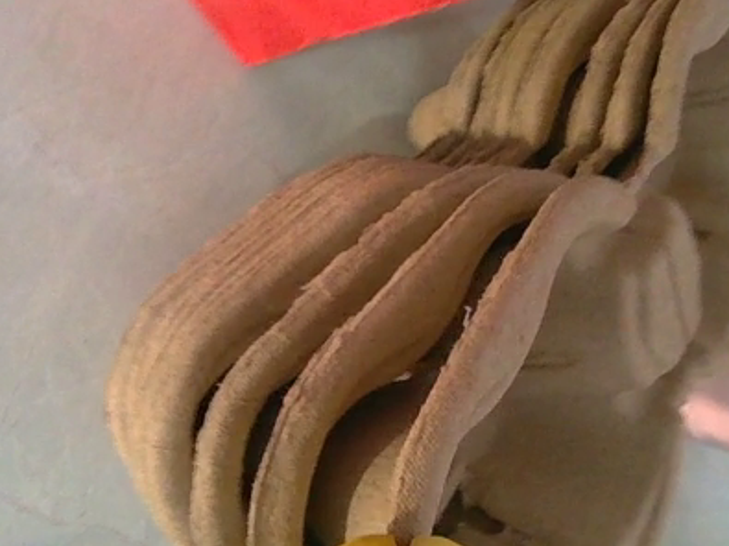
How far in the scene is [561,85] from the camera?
0.505 feet

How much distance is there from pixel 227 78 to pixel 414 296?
12.9 cm

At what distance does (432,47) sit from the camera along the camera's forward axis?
0.812ft

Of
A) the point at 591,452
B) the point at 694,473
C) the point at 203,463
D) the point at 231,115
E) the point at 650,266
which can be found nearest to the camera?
the point at 203,463

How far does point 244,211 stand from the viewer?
224 millimetres

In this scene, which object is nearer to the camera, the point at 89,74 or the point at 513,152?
the point at 513,152

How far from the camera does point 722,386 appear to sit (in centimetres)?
28.1

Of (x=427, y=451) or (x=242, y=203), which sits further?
(x=242, y=203)

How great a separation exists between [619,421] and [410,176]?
0.08 metres

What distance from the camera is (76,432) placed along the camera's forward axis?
0.21 meters

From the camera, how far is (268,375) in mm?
114

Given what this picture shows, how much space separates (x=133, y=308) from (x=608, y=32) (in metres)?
0.14

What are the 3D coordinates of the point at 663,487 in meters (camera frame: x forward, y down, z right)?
(0.163, 0.050, 0.069)

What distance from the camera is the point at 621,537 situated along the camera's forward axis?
16.1 centimetres

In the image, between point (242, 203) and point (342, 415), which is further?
point (242, 203)

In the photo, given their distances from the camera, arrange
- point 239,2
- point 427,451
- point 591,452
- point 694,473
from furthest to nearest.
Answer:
point 694,473
point 239,2
point 591,452
point 427,451

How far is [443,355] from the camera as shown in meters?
0.12

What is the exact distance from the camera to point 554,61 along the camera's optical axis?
154 millimetres

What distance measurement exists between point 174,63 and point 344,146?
0.189 ft

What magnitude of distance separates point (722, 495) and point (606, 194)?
293 millimetres

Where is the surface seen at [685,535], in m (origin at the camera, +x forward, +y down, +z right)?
(0.342, 0.129, 0.157)

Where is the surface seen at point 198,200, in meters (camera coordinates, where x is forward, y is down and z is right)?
(0.217, -0.021, -0.049)

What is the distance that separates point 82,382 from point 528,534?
5.09 inches
